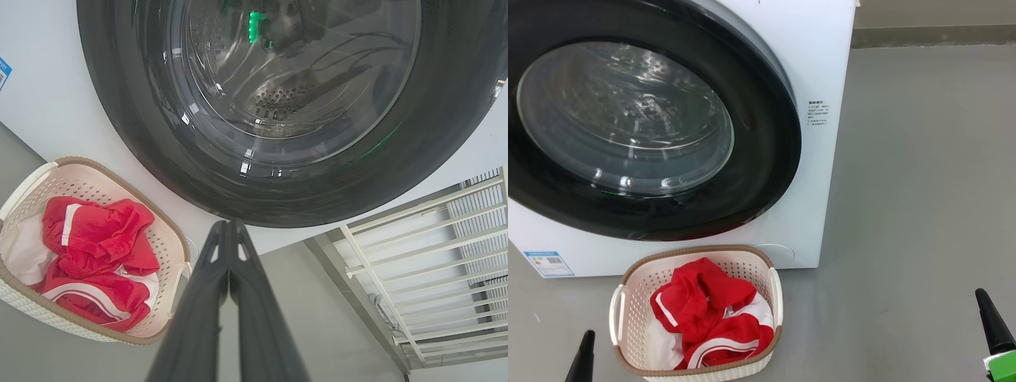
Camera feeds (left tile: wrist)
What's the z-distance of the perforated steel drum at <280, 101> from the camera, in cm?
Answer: 38.7 centimeters
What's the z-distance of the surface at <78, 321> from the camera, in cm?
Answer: 28.4 centimeters
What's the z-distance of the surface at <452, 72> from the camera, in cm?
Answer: 29.4 centimeters
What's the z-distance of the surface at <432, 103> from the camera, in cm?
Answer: 31.5 centimeters
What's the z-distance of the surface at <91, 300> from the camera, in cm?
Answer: 37.3 centimeters
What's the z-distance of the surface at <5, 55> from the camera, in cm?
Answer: 33.2 centimeters
